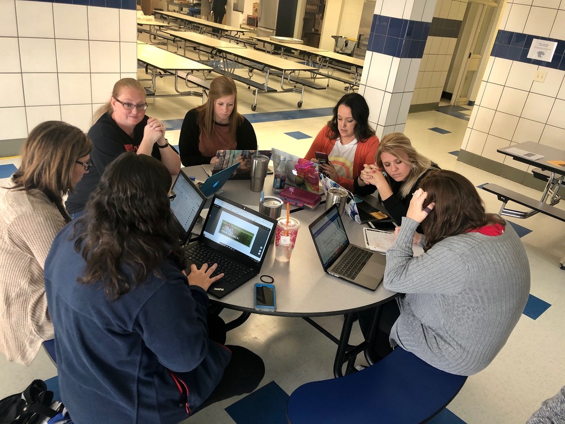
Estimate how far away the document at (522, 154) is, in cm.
405.1
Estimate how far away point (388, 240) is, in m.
2.241
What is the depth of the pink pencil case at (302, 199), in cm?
246.1
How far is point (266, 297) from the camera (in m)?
1.697
